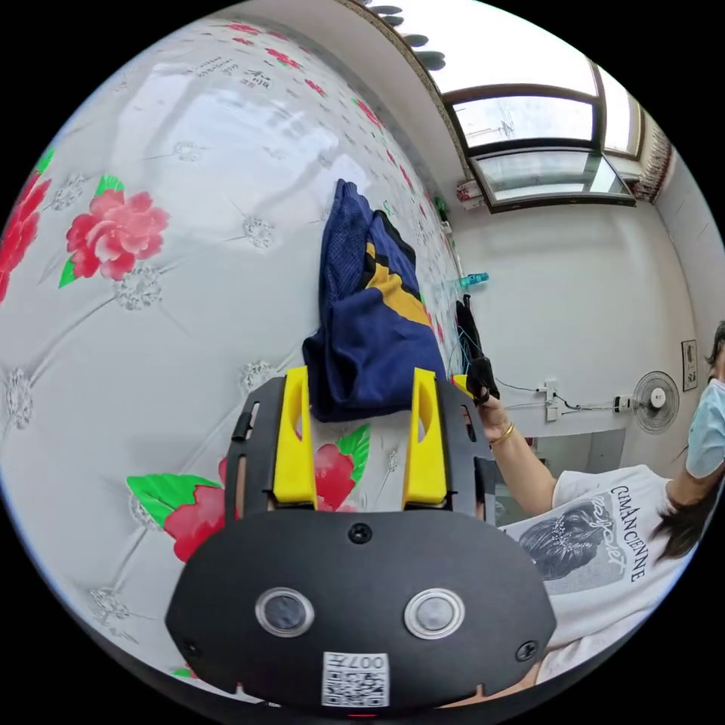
Prompt: Point column 269, row 451 is how far from the camera in centimeters? No need to be exact.
Response: 7

Prompt: Say the depth of point column 496, row 247. I need it in centimeters. No need to be exact.
Response: 149

Prompt: Give me the range from the camera to point column 297, row 269. I need it in centimeters. No need to be exact.
Response: 21

